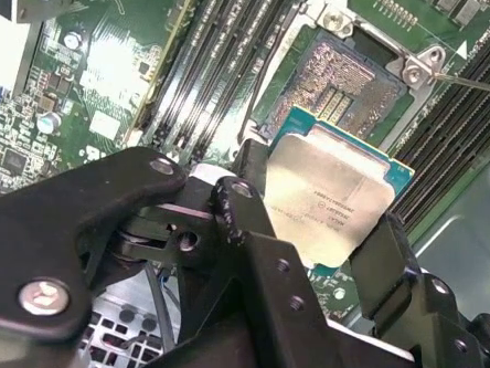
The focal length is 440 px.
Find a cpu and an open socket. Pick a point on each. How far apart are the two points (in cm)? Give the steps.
Cpu: at (326, 198), depth ~ 14.3 cm
Open socket: at (354, 79), depth ~ 21.1 cm
Offset across the image ~ 6.5 cm
Depth offset = 21.1 - 14.3 = 6.8 cm
Total distance = sqrt(offset across the image**2 + depth offset**2) = sqrt(6.5**2 + 6.8**2) = 9.4 cm
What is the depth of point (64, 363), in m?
0.06
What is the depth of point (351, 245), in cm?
15.3
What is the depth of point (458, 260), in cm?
23.0
